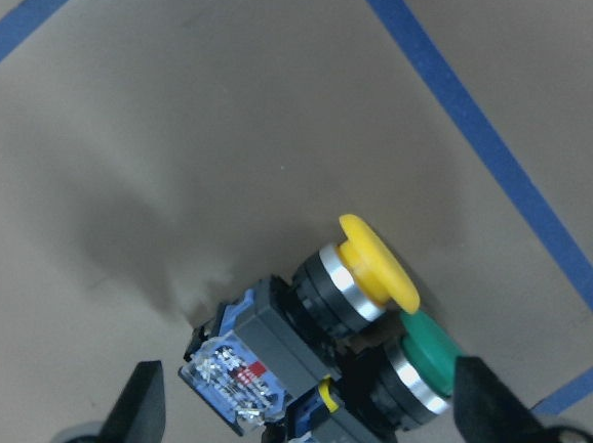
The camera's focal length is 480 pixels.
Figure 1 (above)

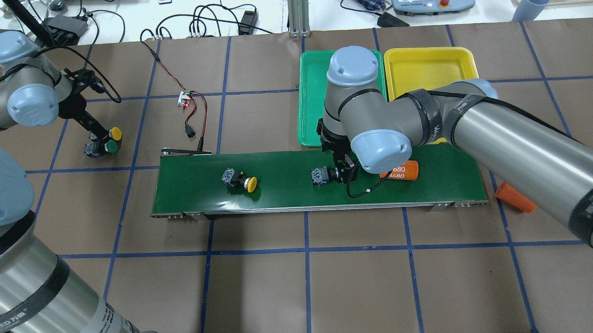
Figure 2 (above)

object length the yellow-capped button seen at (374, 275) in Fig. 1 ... 0.04 meters
